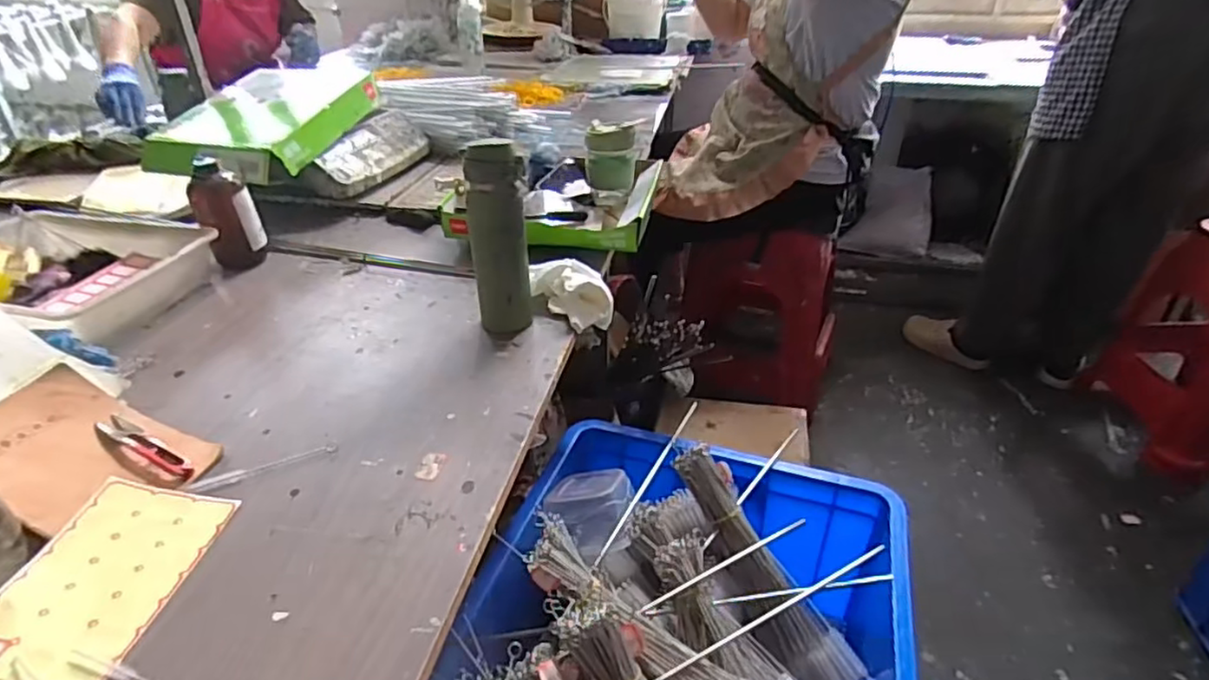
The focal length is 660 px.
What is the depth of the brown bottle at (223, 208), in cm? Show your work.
Edge pixels: (203, 159), (250, 269)
Physical span ≈ 17.3 cm
Apparent span = √((250 − 203)² + (269 − 159)²) = 120 px
Distance = focal length × physical span / apparent span = 660 × 17.3 / 120 = 95.2 cm
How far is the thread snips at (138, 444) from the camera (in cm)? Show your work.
Edge pixels: (100, 421), (191, 477)
Physical span ≈ 10.0 cm
Apparent span = √((191 − 100)² + (477 − 421)²) = 107 px
Distance = focal length × physical span / apparent span = 660 × 10.0 / 107 = 61.7 cm
